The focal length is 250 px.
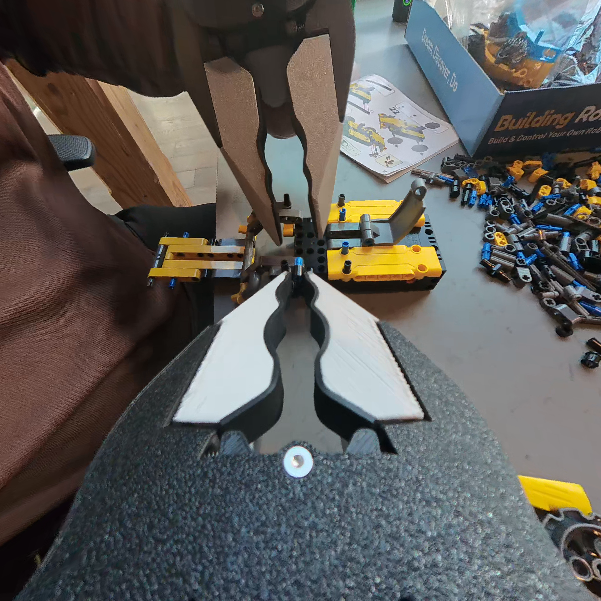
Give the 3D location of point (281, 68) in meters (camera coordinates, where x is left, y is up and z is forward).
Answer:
(0.012, 0.140, 0.153)

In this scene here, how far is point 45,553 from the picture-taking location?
22.5 cm

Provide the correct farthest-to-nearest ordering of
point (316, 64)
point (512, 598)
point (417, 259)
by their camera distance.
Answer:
1. point (417, 259)
2. point (316, 64)
3. point (512, 598)

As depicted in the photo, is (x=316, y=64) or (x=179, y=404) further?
(x=316, y=64)

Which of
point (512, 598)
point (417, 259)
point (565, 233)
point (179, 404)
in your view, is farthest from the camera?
point (565, 233)

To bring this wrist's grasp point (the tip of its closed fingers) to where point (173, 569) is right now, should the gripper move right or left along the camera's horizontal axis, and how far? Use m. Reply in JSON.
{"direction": "left", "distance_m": 0.019}

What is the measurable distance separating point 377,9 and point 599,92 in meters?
0.501

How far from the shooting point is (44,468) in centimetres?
16.7

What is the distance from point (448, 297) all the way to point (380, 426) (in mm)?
159

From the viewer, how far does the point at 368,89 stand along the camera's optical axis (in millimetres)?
318

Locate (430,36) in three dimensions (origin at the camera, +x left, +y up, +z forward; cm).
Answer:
(-16.7, 34.0, 32.4)

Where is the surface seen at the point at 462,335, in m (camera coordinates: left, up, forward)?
(-0.112, -0.024, 0.174)

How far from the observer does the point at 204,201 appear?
1.267m

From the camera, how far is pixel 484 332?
0.569ft

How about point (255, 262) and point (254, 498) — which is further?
point (255, 262)

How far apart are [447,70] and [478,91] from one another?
8.0 cm

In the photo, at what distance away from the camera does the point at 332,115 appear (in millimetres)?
139

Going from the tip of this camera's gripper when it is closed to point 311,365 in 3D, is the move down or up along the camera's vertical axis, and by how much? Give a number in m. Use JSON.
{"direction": "down", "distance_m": 0.058}

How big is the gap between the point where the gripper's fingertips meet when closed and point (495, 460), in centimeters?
11.7

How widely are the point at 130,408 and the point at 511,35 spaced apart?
1.548 ft

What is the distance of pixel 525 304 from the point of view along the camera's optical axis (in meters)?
0.181

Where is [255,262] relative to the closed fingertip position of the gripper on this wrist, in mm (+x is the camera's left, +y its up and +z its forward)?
(31, 13, 23)

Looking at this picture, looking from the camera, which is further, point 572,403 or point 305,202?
point 305,202

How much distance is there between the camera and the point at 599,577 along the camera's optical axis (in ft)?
0.342

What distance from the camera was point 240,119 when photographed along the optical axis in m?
0.141

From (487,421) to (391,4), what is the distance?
2.456ft

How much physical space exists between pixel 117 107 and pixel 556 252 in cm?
102.1
